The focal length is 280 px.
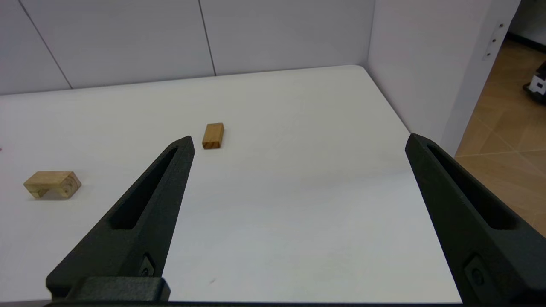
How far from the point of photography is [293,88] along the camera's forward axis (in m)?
0.605

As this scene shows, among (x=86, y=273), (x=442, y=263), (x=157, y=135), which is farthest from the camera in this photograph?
(x=157, y=135)

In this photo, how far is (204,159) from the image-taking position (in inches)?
17.13

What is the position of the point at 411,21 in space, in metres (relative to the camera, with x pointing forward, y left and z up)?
(0.432, -0.219, 0.212)

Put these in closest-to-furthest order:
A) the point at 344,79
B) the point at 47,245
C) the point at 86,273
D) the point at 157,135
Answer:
the point at 86,273
the point at 47,245
the point at 157,135
the point at 344,79

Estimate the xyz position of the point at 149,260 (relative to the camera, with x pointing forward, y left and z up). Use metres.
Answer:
(0.080, 0.036, -0.031)

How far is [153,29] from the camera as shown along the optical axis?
0.616m

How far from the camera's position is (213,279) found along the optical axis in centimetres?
27.9

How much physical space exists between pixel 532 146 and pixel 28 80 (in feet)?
6.865

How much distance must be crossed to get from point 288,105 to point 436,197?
464 mm

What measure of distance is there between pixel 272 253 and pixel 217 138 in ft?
0.738

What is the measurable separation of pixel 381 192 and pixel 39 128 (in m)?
0.667

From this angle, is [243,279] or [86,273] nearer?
[86,273]

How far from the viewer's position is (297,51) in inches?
25.84

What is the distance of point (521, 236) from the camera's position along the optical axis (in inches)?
2.88

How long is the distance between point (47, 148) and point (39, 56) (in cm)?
30.4

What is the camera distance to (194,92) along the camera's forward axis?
2.085 feet

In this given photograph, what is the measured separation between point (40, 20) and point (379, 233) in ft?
2.603

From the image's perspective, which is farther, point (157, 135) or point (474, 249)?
point (157, 135)

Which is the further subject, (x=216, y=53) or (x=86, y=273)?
(x=216, y=53)

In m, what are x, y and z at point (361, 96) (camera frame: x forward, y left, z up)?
(0.555, -0.179, 0.121)

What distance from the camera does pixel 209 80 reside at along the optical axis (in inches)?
26.57

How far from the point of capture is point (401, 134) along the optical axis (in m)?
0.442
